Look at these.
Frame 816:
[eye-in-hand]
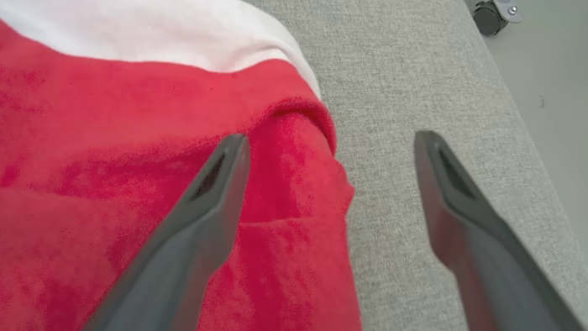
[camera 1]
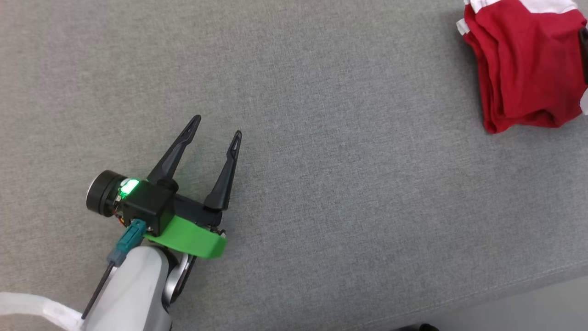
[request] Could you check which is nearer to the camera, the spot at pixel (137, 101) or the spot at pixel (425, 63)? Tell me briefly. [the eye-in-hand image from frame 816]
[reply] The spot at pixel (137, 101), I think.
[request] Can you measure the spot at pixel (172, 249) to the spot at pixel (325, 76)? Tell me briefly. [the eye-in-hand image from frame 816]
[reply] About 14.4 cm, straight-line.
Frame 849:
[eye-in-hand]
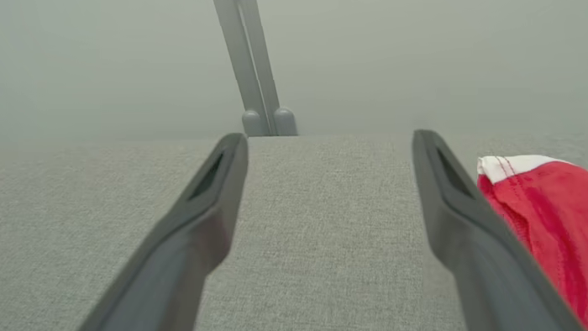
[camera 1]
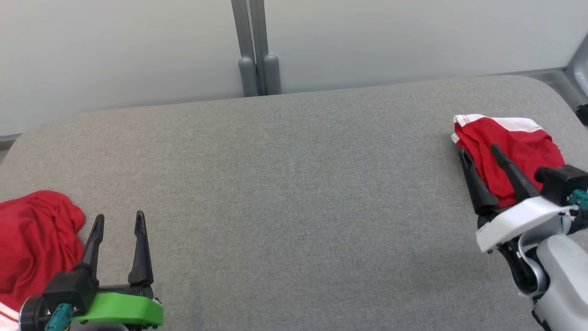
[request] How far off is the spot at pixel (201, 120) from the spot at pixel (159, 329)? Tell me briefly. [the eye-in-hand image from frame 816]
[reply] It's about 7.2 cm.
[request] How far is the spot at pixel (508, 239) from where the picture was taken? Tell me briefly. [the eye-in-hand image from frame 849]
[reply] Somewhere near 7.7 cm.
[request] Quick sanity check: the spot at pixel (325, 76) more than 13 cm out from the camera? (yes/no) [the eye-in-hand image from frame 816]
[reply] yes
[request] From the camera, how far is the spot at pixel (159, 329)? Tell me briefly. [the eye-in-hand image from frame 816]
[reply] I'd say 6.7 cm.
